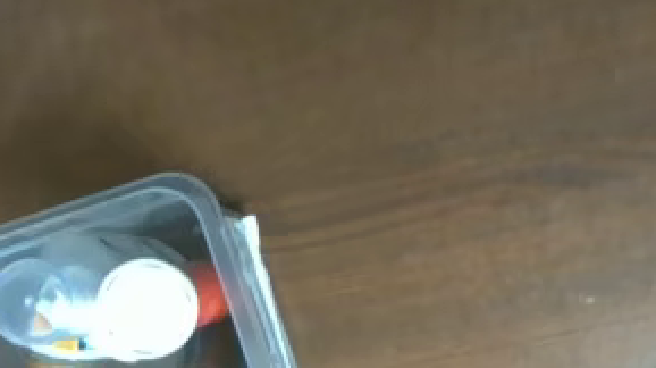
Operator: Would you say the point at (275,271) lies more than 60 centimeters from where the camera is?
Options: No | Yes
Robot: No
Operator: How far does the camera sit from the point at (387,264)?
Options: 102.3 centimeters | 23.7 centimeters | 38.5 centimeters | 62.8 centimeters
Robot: 38.5 centimeters
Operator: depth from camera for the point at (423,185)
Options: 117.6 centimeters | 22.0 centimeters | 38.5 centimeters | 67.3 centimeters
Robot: 38.5 centimeters
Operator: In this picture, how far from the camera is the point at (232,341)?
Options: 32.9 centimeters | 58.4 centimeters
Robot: 32.9 centimeters
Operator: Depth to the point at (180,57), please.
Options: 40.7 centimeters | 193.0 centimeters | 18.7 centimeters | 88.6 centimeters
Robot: 40.7 centimeters
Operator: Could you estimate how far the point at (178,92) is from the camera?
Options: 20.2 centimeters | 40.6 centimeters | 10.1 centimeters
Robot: 40.6 centimeters
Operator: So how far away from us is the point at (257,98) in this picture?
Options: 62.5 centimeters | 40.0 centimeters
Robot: 40.0 centimeters
